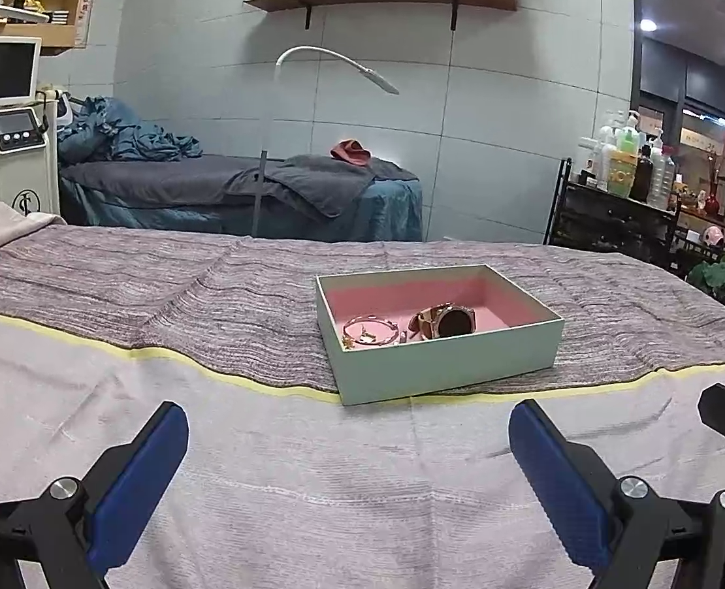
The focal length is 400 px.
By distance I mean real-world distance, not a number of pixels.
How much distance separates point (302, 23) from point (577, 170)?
4.502ft

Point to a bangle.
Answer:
[370,330]

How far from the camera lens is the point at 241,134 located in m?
1.861

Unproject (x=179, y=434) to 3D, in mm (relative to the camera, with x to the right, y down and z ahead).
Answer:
(-51, 39, 99)

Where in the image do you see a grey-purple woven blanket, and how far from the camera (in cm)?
[230, 291], 44.4 cm

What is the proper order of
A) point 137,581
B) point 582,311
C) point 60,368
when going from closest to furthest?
point 137,581, point 60,368, point 582,311

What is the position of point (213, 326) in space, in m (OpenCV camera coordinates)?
(-0.145, 0.032, 0.374)

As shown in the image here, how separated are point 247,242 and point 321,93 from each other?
1290 mm

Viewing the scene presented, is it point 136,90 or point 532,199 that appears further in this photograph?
point 136,90

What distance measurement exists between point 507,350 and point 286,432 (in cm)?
18.5

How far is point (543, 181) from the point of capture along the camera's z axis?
4.567 ft

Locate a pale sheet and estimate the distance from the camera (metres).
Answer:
[315, 520], 0.188 metres

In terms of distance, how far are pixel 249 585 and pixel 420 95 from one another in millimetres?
1651

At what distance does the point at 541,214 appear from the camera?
1.440 m

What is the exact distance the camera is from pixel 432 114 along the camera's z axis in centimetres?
148.1

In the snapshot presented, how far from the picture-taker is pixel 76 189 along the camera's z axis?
139.5 cm

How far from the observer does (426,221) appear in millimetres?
1641

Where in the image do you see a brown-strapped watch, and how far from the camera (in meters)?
(445,320), 0.366 meters

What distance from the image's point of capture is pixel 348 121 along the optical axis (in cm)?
163.0

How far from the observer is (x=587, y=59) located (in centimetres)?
114.7

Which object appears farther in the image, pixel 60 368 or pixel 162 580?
pixel 60 368

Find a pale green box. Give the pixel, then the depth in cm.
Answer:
(452, 363), 30.2 cm
